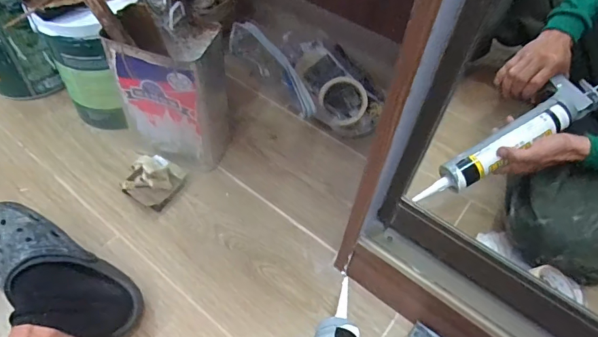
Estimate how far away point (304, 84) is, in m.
0.767
